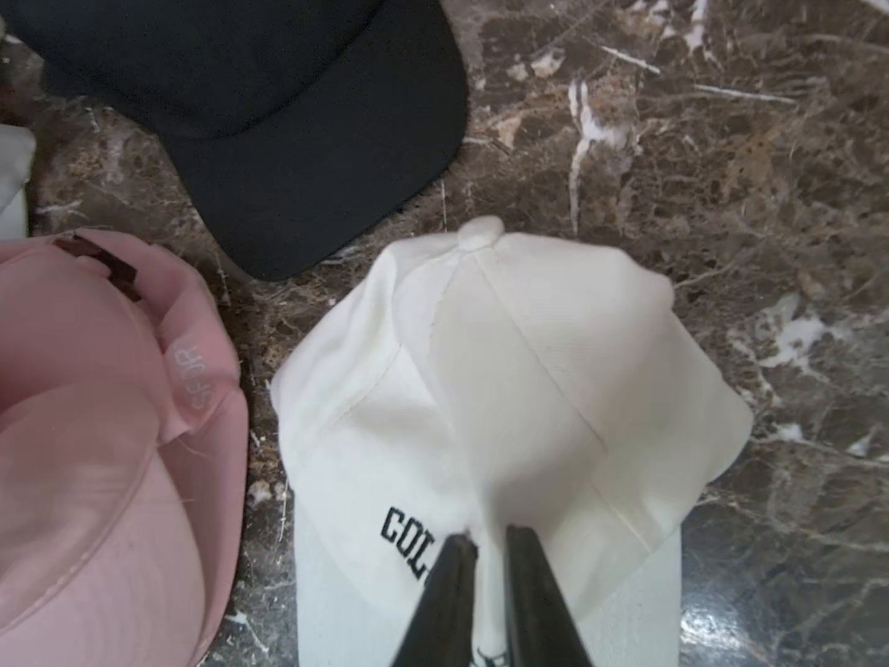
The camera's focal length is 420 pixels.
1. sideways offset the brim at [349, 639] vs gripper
2.7 inches to the left
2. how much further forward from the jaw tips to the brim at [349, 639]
2.0 inches
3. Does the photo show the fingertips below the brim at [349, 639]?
no
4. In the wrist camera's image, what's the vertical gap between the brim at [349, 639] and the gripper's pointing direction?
5.1 inches down
